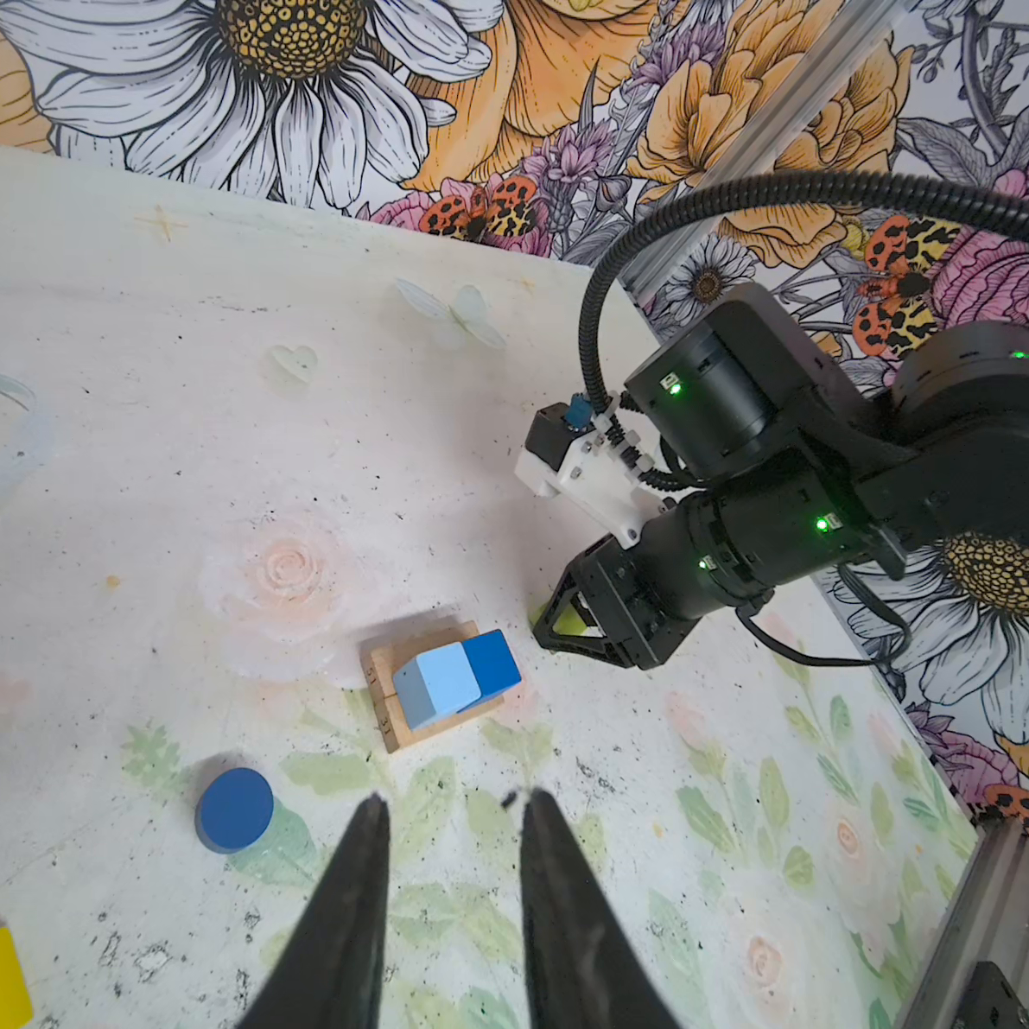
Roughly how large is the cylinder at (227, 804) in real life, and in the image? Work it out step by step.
Actual span: about 3.1 cm
Opposite edges: (208, 785), (261, 838)
Span in pixels = sqrt((261 - 208)^2 + (838 - 785)^2) = 75 px
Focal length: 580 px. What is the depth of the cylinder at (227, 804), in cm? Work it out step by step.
Depth = focal length * actual span / span in pixels = 580 * 3.1 / 75 = 24.0 cm
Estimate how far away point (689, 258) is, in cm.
81.0
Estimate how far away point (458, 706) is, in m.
0.294
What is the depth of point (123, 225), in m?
0.404
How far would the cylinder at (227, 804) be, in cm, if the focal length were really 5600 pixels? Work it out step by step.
Depth = focal length * actual span / span in pixels = 5600 * 3.1 / 75 = 231.5 cm
